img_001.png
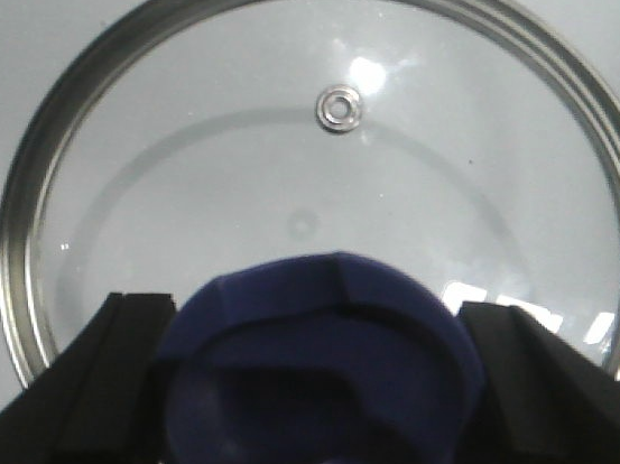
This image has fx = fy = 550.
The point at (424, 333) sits 8 cm from the camera.
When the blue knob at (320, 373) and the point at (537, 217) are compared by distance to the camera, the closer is the blue knob at (320, 373).
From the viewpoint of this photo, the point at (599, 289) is 19 cm away.
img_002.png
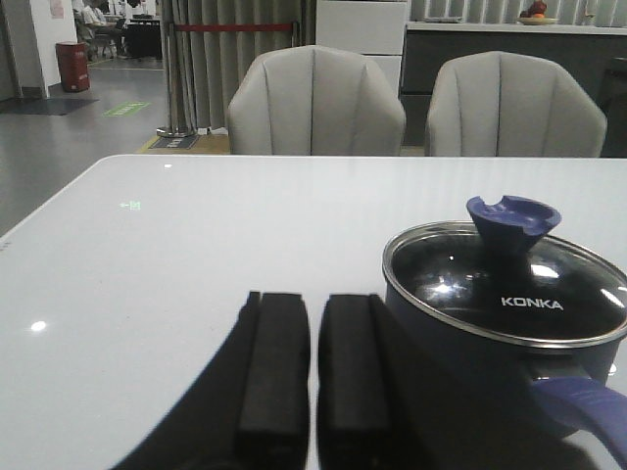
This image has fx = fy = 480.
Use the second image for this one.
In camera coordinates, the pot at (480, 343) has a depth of 28 cm.
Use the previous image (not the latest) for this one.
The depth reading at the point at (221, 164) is 19 cm.
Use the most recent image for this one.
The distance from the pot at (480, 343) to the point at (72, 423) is 27 cm.
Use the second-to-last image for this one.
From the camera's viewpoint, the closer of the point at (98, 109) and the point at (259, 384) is the point at (259, 384).
